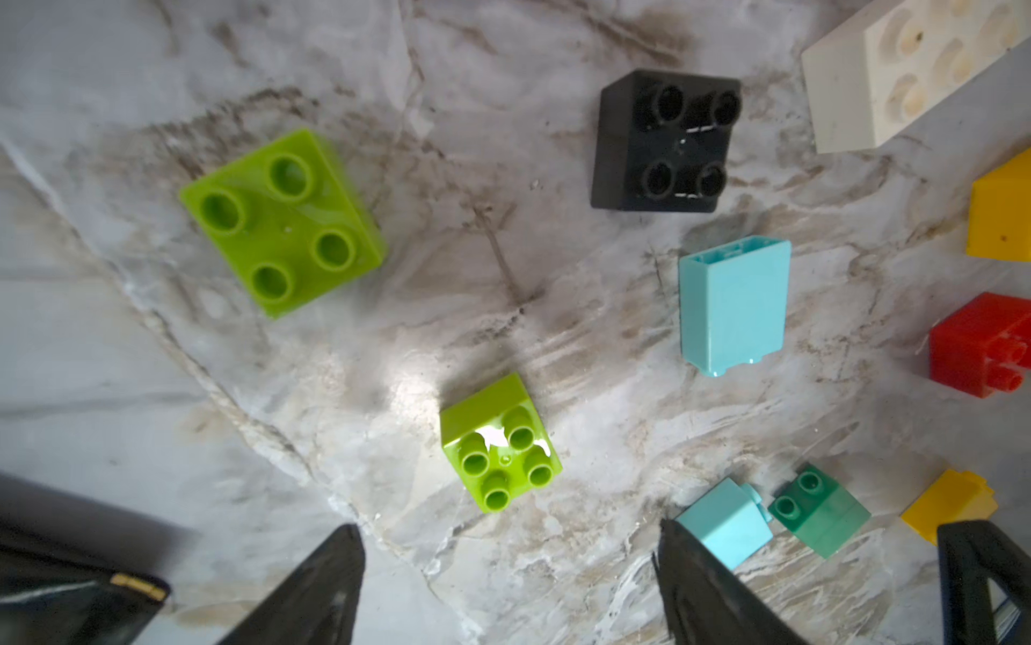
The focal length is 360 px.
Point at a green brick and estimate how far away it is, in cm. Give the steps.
Pixel: (818, 509)
Edge pixels: (796, 536), (842, 487)
Span in the image = √((842 − 796)² + (536 − 487)²) = 67 px
Real span ≈ 3.1 cm
Depth = focal length × real span ÷ span in the image = 360 × 3.1 ÷ 67 = 16.7 cm
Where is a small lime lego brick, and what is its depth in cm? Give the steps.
Pixel: (277, 207)
Edge pixels: (225, 259), (351, 186)
Span in the image = √((351 − 225)² + (259 − 186)²) = 146 px
Real span ≈ 3.2 cm
Depth = focal length × real span ÷ span in the image = 360 × 3.2 ÷ 146 = 7.9 cm
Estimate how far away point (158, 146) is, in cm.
9.0
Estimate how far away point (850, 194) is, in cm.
13.8
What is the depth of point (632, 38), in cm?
10.5
